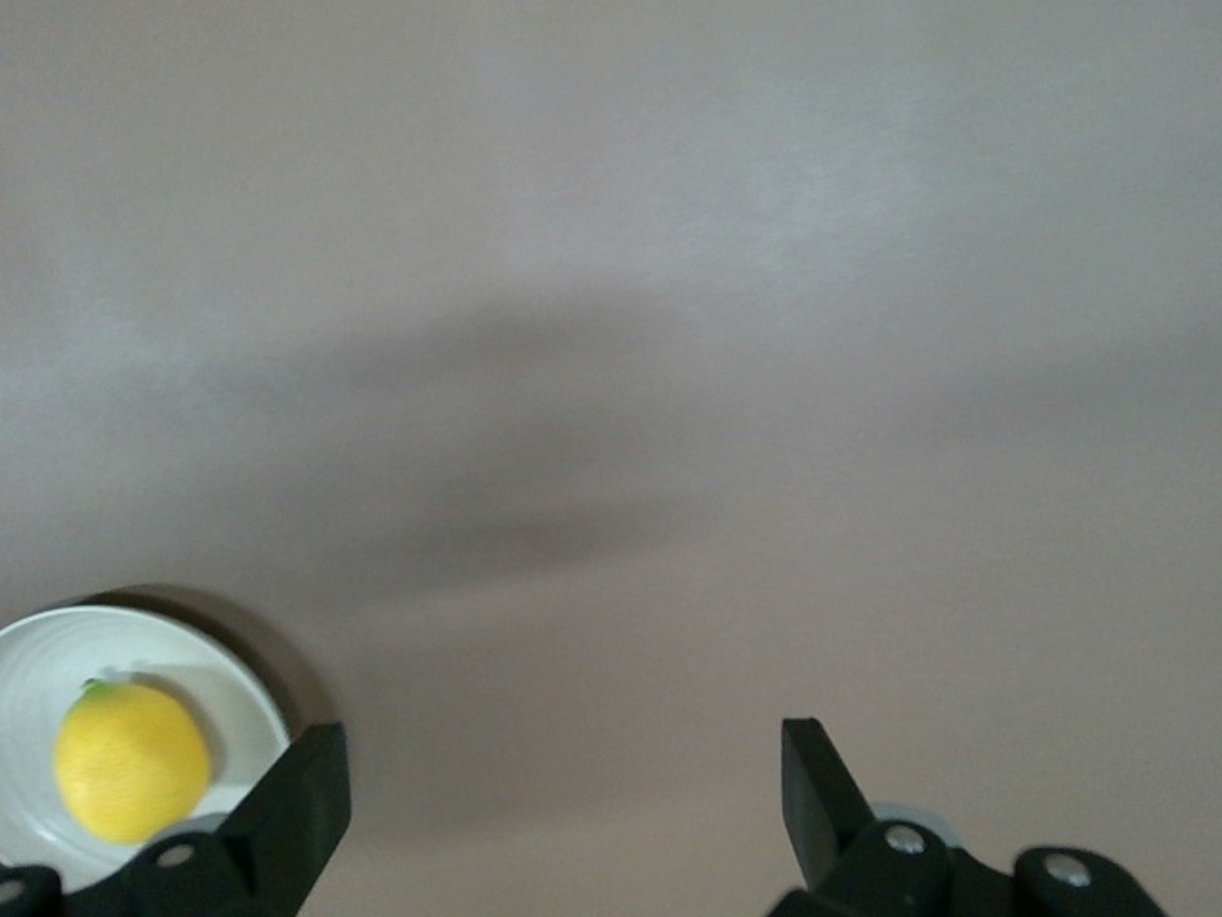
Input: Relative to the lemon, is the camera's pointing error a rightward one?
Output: yes
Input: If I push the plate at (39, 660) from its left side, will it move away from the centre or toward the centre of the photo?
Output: toward the centre
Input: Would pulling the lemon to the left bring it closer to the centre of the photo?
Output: no
